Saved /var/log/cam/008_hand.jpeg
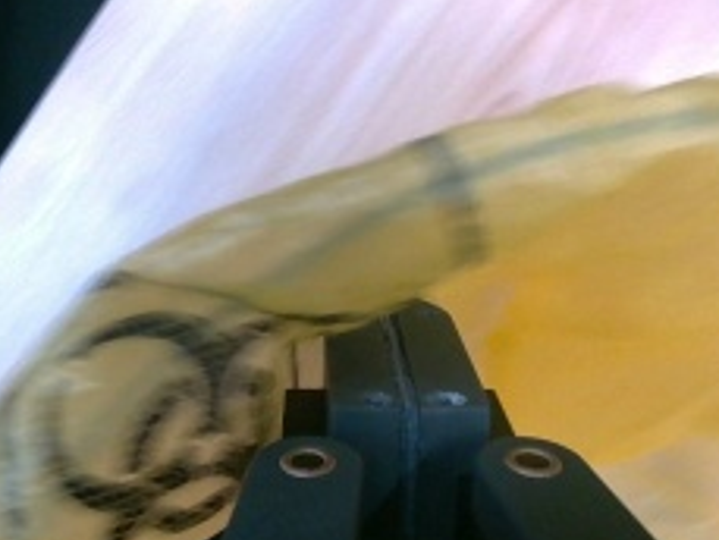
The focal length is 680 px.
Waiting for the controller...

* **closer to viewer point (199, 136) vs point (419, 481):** Point (419, 481).
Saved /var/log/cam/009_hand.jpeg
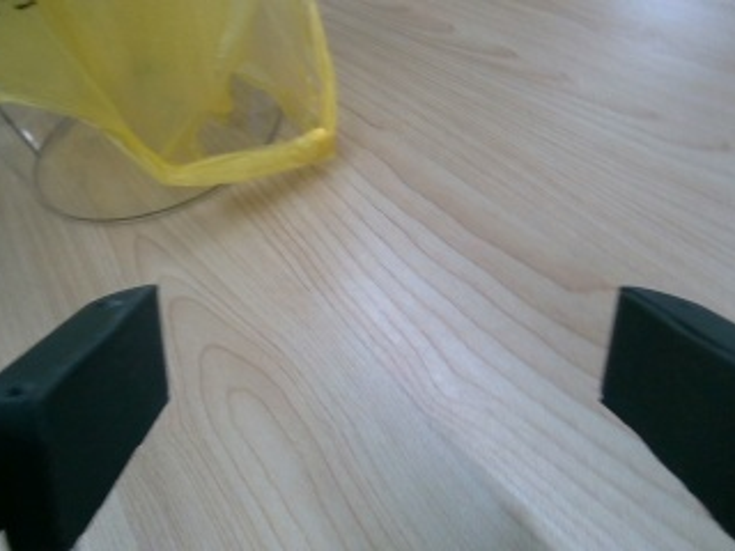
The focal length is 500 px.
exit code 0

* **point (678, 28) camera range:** 28.4 centimetres.
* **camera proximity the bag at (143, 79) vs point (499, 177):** The bag at (143, 79).
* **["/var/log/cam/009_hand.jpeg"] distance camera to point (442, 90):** 27.1 centimetres.
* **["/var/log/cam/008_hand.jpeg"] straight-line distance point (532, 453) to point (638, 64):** 18.4 centimetres.
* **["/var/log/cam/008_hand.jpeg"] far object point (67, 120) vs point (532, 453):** Point (67, 120).
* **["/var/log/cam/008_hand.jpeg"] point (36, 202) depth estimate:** 22.2 centimetres.
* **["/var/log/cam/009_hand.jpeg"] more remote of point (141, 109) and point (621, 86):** Point (621, 86).
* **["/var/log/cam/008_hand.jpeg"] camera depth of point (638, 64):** 22.5 centimetres.
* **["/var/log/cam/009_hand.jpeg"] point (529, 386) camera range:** 16.3 centimetres.
